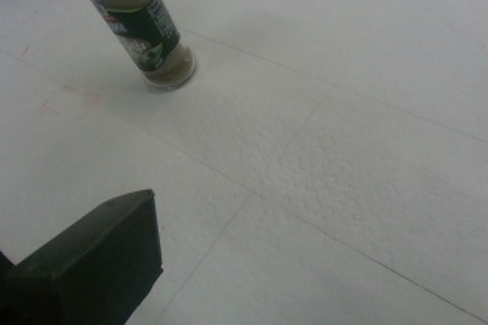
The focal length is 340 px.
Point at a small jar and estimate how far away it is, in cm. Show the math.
Location: (134, 13)
Edge pixels: (124, 46), (169, 14)
Apparent size = √((169 − 124)² + (46 − 14)²) = 55 px
True size ≈ 3.4 cm
Depth = focal length × true size ÷ apparent size = 340 × 3.4 ÷ 55 = 21.0 cm
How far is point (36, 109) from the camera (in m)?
0.26
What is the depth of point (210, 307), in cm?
16.9
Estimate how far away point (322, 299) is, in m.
0.16
